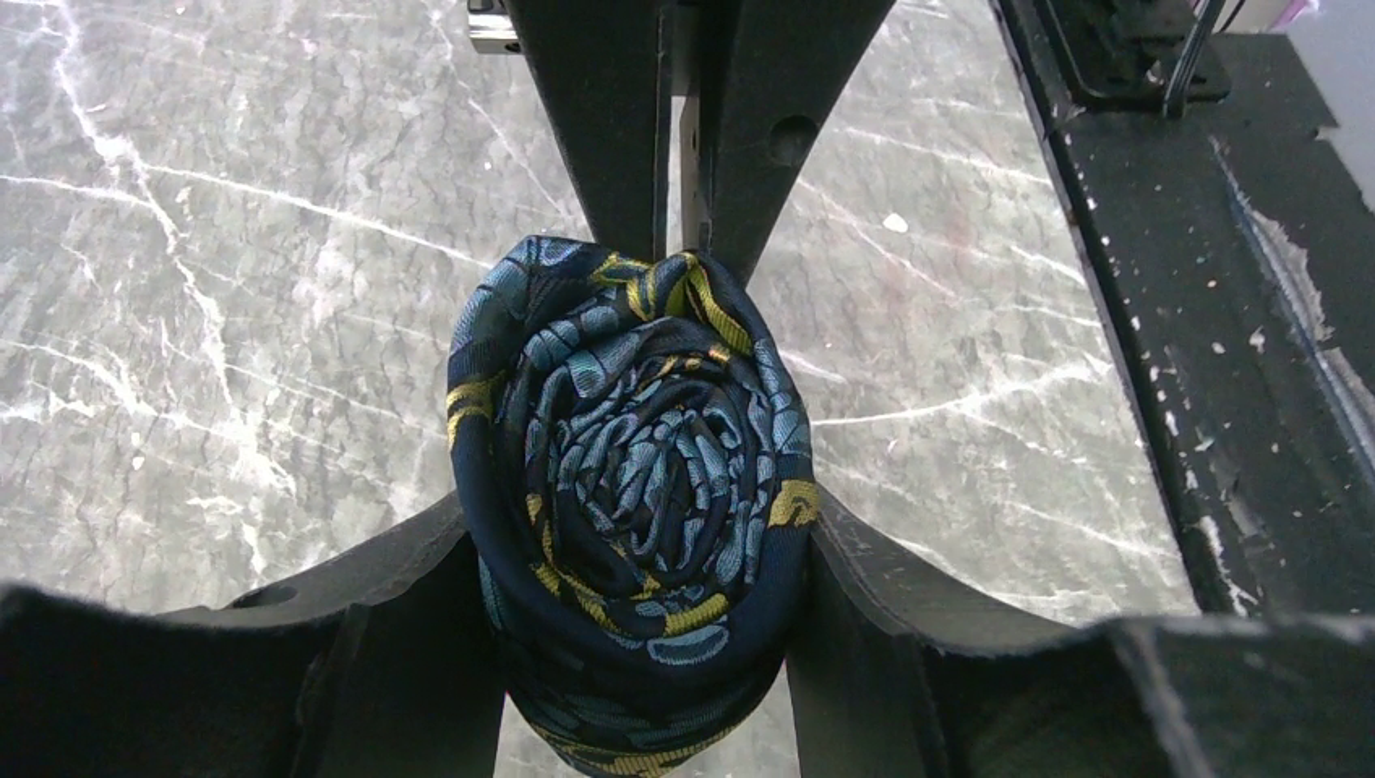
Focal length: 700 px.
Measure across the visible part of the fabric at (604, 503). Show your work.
Real size ≈ 5.2 cm
Edges: (470, 529), (809, 465)
Size in pixels = sqrt((809 - 470)^2 + (529 - 465)^2) = 345 px
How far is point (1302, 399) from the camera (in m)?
0.252
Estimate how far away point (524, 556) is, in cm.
9.9
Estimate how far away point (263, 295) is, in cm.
28.5
